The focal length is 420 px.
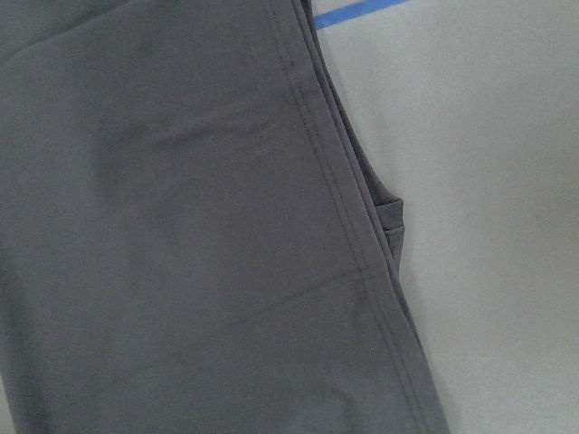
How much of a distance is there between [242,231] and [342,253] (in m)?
0.078

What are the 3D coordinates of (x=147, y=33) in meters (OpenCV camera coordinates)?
(-0.110, -0.140, 0.322)

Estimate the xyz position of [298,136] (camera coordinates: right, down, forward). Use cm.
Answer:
(0.5, -5.8, 30.7)

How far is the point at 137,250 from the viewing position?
1.092 feet

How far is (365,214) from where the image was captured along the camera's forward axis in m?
0.303

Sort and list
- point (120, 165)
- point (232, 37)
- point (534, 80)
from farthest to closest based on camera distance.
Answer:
1. point (120, 165)
2. point (232, 37)
3. point (534, 80)

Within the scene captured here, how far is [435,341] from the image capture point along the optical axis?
302 mm

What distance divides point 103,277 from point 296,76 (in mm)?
220

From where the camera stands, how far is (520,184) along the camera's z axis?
28.7 centimetres

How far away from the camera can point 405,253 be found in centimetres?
30.3

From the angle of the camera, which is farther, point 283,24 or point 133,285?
point 133,285

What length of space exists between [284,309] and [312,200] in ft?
0.281

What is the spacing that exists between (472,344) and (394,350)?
0.055 m

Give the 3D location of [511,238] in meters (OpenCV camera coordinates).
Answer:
(0.153, 0.016, 0.290)

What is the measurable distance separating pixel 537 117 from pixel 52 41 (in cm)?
37.0

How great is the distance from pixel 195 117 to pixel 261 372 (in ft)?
0.665

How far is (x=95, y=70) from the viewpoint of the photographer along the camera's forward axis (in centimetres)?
33.1

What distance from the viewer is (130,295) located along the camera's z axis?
0.334 m

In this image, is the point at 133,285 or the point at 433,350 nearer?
the point at 433,350

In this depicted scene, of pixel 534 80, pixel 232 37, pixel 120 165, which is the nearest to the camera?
pixel 534 80

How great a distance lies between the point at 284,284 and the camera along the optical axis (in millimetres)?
316

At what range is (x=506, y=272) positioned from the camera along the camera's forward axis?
0.959ft

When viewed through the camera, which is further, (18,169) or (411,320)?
(18,169)
